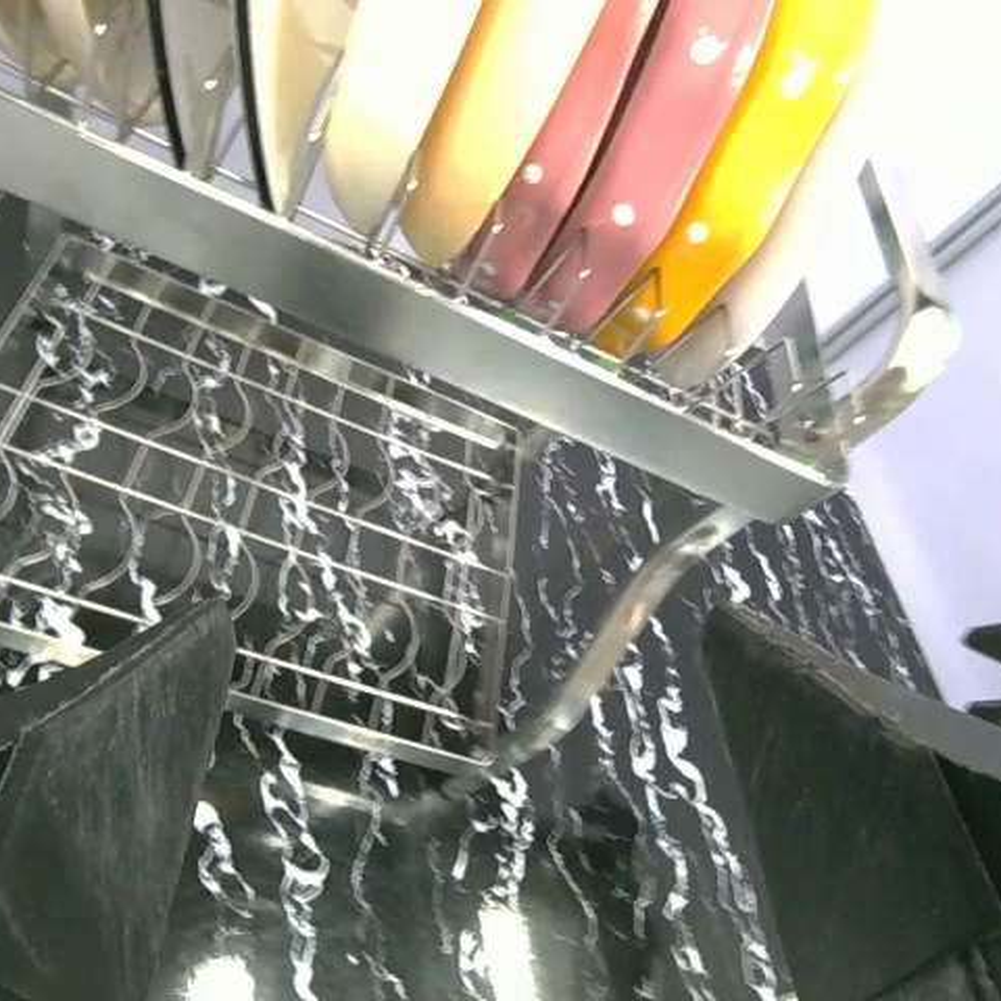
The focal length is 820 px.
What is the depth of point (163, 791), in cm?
11.1
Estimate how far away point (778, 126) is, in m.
0.238
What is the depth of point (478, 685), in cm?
62.1
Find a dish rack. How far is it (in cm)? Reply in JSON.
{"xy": [295, 432], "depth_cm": 66.0}
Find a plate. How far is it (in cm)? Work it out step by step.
Pixel: (526, 42)
Edges: (443, 96), (533, 141)
Size in the image = √((533 − 443)² + (141 − 96)²) = 101 px
Actual size ≈ 2.8 cm
Depth = focal length × actual size / size in the image = 820 × 2.8 / 101 = 22.7 cm
